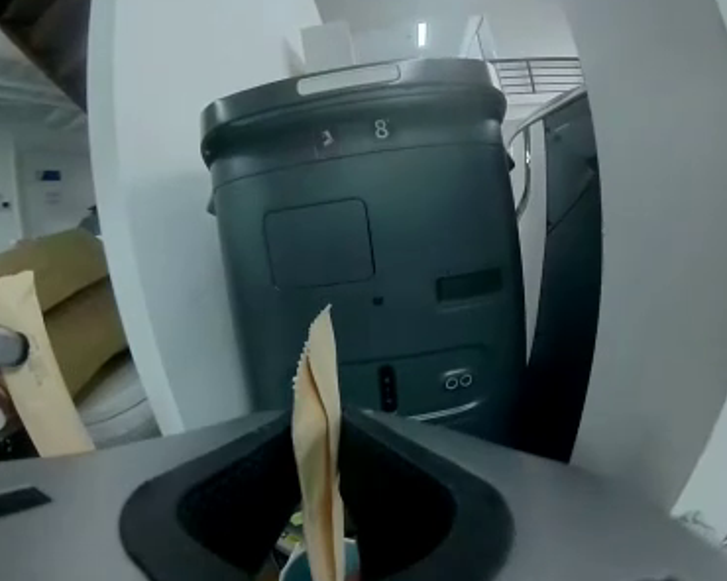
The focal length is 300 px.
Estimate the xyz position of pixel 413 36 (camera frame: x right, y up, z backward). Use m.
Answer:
(1.017, 4.455, -4.167)

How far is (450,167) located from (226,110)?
0.336 meters

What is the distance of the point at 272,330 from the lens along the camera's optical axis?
47.6 centimetres

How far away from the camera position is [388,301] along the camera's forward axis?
0.459 meters

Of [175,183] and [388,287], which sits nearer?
[388,287]

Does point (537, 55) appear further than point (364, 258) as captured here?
Yes

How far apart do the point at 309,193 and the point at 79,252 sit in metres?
0.864

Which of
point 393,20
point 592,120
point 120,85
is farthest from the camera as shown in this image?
point 393,20

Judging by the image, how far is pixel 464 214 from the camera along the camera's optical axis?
44.0 cm

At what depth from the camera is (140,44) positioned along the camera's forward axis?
0.406 m

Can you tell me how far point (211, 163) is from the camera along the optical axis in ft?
1.448

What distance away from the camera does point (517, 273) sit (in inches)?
19.27

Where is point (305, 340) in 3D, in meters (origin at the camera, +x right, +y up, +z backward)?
(-0.093, -0.082, -0.473)

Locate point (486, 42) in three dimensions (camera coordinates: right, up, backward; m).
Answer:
(2.375, 4.402, -4.172)

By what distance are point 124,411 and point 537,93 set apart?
7.022 metres

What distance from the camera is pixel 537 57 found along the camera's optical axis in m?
4.261

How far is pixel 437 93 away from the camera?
1.150 feet

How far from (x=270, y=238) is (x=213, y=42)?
0.798 meters

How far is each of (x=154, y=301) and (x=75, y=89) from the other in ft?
7.056

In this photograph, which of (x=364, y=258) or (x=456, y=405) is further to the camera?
(x=456, y=405)

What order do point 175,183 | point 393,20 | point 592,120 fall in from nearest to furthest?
point 592,120
point 175,183
point 393,20

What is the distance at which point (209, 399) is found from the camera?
0.663 metres

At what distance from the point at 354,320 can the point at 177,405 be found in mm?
445
